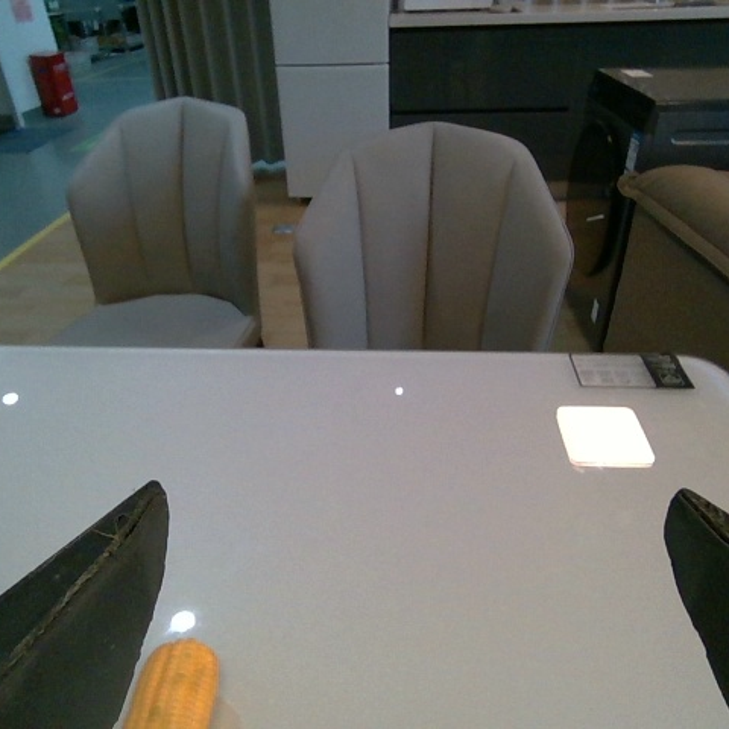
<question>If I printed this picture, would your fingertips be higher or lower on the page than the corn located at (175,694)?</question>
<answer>Higher.</answer>
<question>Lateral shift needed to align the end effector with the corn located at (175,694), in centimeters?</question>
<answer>Left: 12.6 cm.</answer>
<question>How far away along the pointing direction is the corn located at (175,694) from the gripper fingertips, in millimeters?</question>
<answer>144 mm.</answer>
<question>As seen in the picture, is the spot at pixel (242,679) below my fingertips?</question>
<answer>Yes.</answer>
